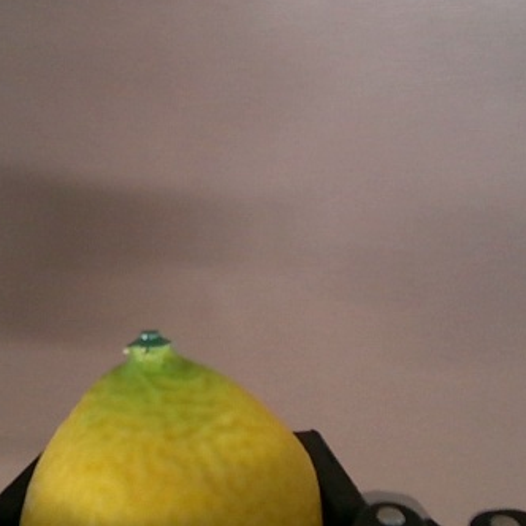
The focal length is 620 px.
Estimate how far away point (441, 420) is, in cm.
32.8
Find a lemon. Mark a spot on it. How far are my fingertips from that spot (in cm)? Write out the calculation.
Where the fingertips would meet: pixel (191, 449), depth ≈ 16.4 cm
Lemon: pixel (173, 493), depth ≈ 10.0 cm
Forward = object depth - fingertip depth = 10.0 - 16.4 = -6.4 cm
Right of the fingertips ≈ 0.1 cm
Down from the fingertips ≈ -1.6 cm
Straight-line distance = √(forward² + right² + down²) = √((-6.4)² + 0.1² + (-1.6)²) = 6.6 cm
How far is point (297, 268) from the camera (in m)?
0.290
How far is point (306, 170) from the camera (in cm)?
27.1
